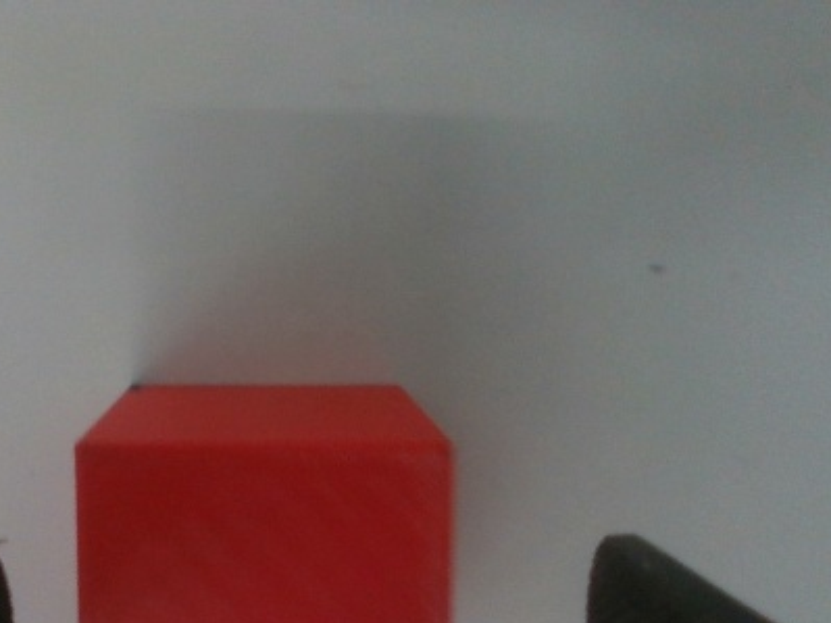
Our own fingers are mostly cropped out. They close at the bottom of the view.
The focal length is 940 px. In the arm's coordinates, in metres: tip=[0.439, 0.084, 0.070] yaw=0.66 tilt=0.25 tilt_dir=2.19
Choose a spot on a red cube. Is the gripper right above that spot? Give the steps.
Red cube: at (263, 574)
Going straight down, the gripper lands at: (304, 587)
Gap right in the image ≈ -0.005 m
Gap up in the image ≈ 0.001 m
Image right, in the arm's axes = (cos(yaw), sin(yaw)) = (cos(0.66), sin(0.66)) = (0.790, 0.613)
Image up, in the arm's axes = (-sin(yaw), cos(yaw)) = (-0.613, 0.790)
Move = gap right · image right + gap up · image up = -0.005 · (0.790, 0.613) + 0.001 · (-0.613, 0.790) = (-0.005, -0.002) m
Goal = tip + move = (0.439, 0.084) + (-0.005, -0.002) = (0.434, 0.082) m
Distance to move = √((-0.005)² + (-0.002)²) = 0.005 m
Lined up (within 0.02 m)? 0.005 < 0.02, so yes
